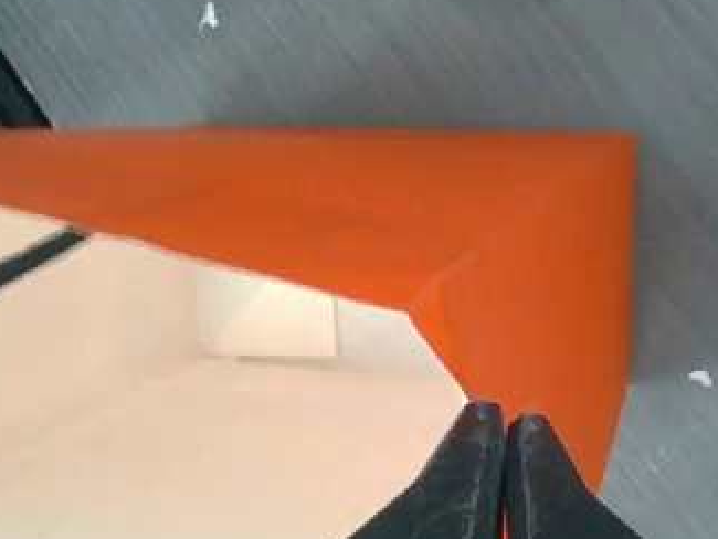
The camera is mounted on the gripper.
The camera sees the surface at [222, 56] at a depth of 47 centimetres.
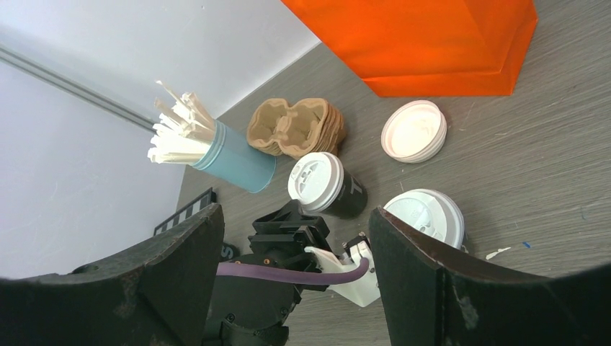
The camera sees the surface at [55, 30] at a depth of 76 centimetres.
